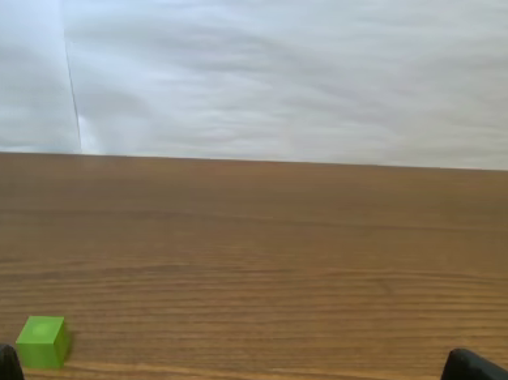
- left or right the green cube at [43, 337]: Left
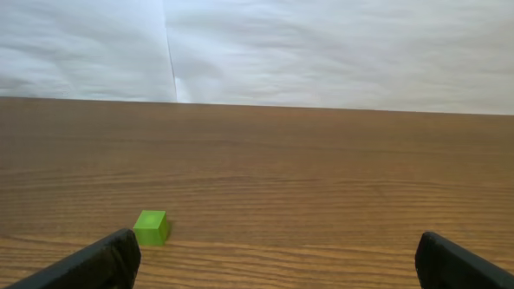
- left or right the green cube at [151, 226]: Left
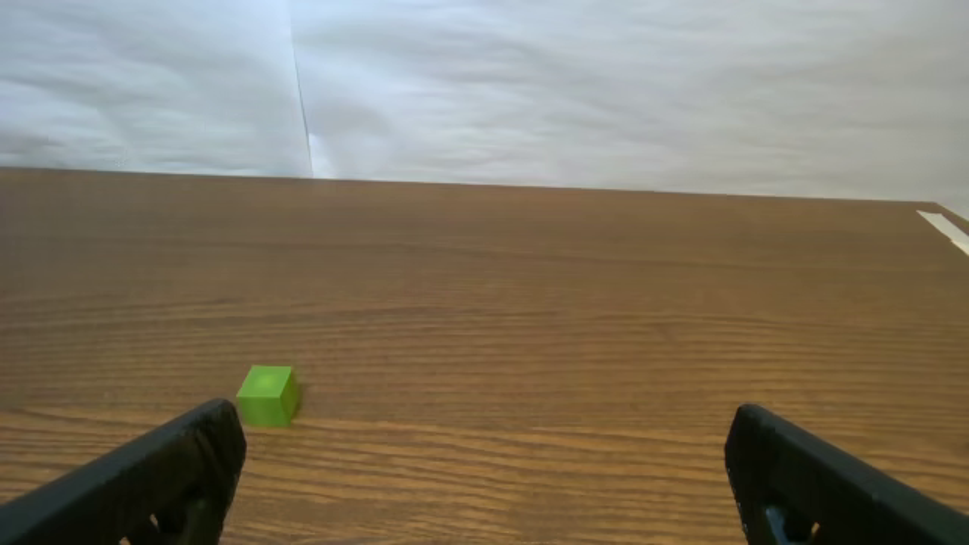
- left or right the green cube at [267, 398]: Left
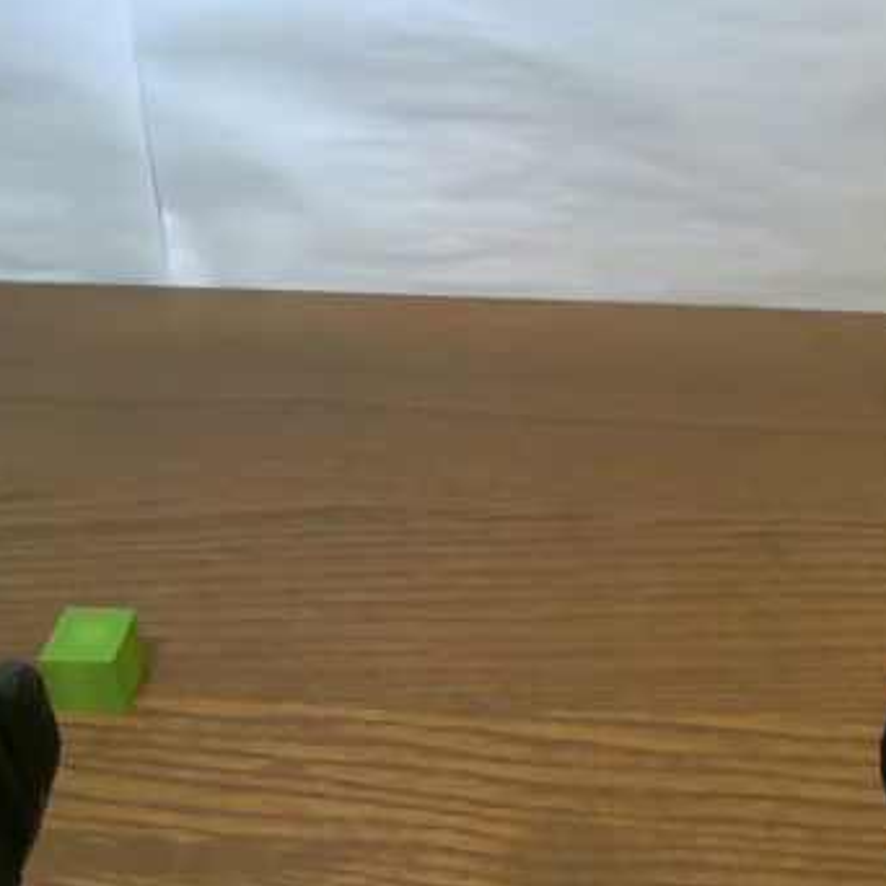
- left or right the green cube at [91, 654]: Left
